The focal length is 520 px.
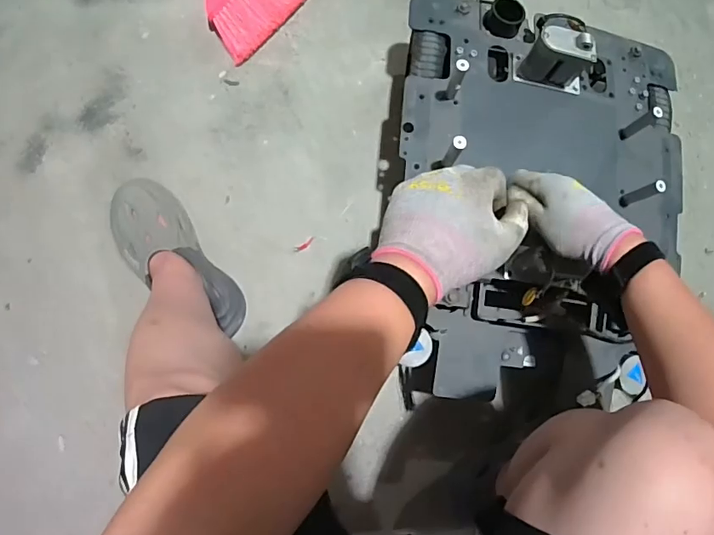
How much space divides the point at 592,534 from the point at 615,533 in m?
0.015

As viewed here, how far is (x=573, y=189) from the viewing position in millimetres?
486

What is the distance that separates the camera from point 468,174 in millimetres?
410

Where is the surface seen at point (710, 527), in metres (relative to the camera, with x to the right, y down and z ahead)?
(0.239, 0.157, 0.253)

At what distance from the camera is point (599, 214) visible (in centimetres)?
46.9

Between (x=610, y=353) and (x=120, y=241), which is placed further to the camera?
(x=120, y=241)

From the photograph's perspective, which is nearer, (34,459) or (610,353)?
(610,353)

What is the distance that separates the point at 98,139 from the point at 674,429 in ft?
3.040

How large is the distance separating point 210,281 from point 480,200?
0.472m

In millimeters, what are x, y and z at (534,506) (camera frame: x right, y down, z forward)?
(132, 166, 333)

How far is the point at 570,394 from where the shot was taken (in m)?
0.680

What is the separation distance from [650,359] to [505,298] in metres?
0.283

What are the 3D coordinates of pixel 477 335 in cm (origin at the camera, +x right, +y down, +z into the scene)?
(15.8, 8.5, 66.6)

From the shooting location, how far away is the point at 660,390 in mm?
399

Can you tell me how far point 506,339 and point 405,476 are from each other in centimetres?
29.2

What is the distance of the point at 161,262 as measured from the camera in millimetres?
691

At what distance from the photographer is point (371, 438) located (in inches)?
31.89

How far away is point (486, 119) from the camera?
2.211ft

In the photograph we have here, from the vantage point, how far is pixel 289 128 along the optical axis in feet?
2.740

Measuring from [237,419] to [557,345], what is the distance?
0.559 m
